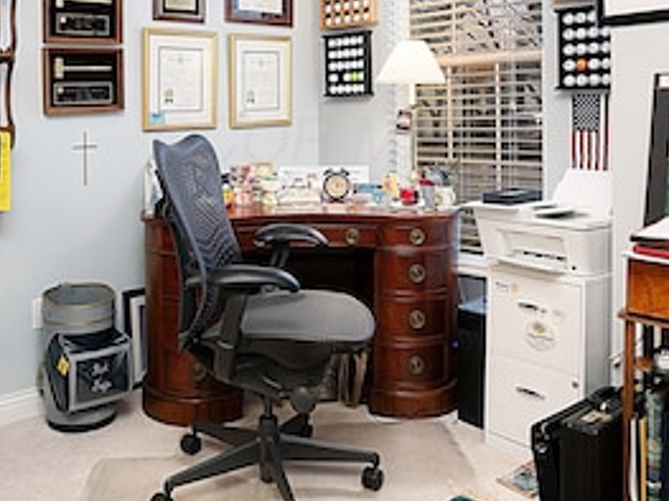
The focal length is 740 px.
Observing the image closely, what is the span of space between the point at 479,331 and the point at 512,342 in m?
0.25

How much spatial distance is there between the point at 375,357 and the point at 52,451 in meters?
1.27

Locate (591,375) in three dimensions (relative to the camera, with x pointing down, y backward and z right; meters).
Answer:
(0.40, -2.61, 0.86)

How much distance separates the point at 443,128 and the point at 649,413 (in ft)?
5.75

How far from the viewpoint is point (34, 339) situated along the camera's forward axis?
10.2ft

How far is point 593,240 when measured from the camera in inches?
101

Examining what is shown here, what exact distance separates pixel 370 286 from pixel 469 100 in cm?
97

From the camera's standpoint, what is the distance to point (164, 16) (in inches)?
128

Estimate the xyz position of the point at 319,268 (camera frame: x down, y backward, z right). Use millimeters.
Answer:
(62, -3353, -73)

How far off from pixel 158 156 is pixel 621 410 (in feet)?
5.15

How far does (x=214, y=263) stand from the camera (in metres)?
2.44

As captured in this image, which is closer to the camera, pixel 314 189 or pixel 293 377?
pixel 293 377

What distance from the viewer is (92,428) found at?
9.88 feet

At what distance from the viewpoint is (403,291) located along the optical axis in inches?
119

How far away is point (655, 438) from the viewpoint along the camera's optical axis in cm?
215

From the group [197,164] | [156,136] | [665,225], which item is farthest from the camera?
[156,136]

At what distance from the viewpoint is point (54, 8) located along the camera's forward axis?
115 inches

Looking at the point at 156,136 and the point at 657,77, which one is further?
the point at 156,136

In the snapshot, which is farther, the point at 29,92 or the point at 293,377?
the point at 29,92

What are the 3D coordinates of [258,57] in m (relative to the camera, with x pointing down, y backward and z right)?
(-0.99, -3.67, -0.39)

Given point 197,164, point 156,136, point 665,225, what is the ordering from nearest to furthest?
point 665,225 < point 197,164 < point 156,136

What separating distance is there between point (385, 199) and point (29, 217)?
1.50 metres

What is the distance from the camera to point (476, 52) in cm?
332
